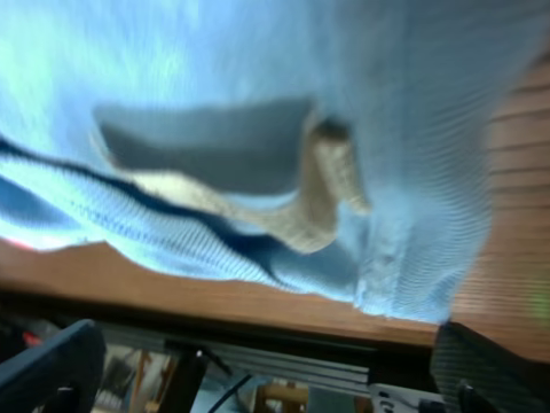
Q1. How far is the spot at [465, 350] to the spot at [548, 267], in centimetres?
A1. 10 cm.

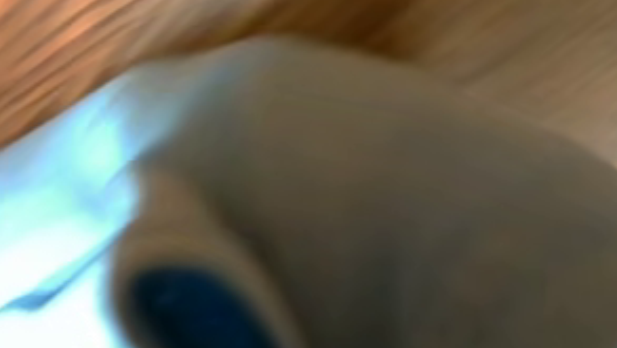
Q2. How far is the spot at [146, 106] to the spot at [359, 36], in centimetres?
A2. 5 cm.

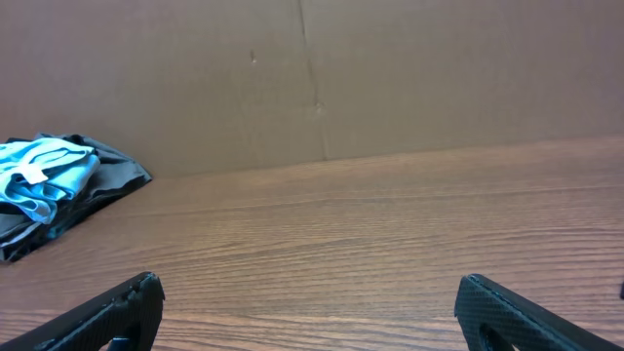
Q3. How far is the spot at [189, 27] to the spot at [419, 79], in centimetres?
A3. 42 cm.

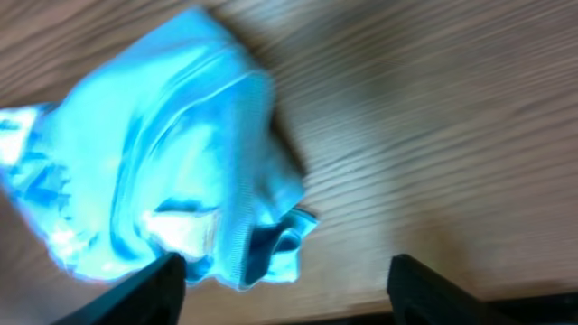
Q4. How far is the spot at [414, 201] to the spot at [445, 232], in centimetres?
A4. 4 cm.

